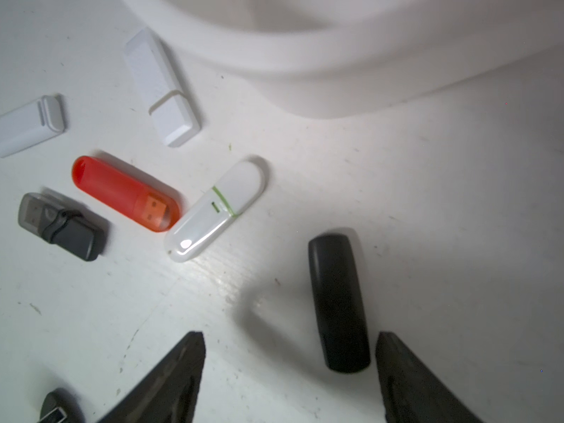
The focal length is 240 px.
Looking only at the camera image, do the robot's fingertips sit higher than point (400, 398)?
Yes.
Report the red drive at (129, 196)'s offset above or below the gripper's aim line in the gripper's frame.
The gripper should go 4.3 cm up.
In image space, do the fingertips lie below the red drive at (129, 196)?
Yes.
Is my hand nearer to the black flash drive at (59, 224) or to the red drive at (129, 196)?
It would be the red drive.
